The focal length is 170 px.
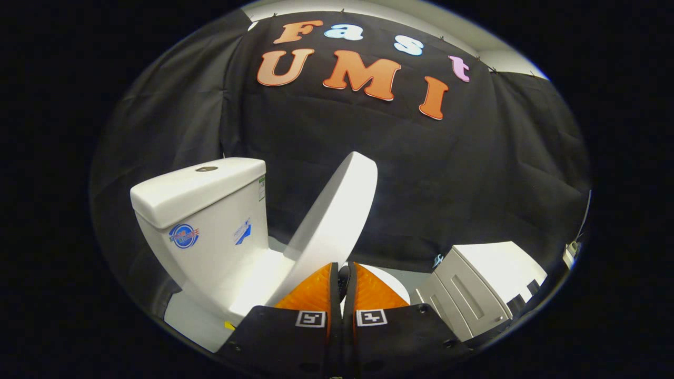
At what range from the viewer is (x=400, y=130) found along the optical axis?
88.6 centimetres

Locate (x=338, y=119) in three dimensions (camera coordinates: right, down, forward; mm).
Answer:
(-18, -485, 899)

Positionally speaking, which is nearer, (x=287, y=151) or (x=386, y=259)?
(x=287, y=151)

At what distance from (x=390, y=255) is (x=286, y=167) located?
109.5 cm

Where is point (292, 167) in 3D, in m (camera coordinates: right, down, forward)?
(-0.317, -0.190, 1.049)

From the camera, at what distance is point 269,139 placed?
3.245 feet

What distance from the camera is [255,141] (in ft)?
3.304

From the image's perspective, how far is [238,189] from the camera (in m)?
0.328

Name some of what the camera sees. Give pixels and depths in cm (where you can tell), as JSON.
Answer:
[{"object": "white box-like cabinet", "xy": [474, 287]}, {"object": "white lid", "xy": [337, 210]}, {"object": "white seat", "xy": [392, 281], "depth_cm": 49.7}]

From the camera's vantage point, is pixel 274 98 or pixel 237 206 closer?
pixel 237 206

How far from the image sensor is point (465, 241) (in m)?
1.132

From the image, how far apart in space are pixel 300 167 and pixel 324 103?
483 millimetres

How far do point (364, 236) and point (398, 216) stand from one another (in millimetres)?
306

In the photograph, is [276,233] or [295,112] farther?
[276,233]

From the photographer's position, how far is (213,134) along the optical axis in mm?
837

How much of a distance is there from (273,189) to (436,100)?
4.240 ft

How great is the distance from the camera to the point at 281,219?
48.01 inches

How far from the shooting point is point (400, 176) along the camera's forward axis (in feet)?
3.282
